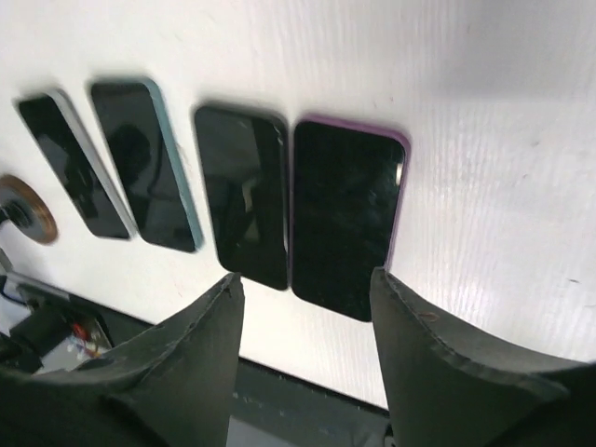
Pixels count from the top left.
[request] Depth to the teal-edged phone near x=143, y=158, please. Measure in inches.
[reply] 12.8 inches
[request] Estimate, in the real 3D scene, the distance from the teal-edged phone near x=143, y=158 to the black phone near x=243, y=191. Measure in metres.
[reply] 0.095 metres
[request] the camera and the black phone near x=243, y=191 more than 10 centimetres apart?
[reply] Yes
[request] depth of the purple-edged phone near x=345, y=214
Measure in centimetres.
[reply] 25.8 centimetres
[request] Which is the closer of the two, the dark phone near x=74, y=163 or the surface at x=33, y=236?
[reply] The dark phone near x=74, y=163
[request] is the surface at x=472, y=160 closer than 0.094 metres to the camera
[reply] No
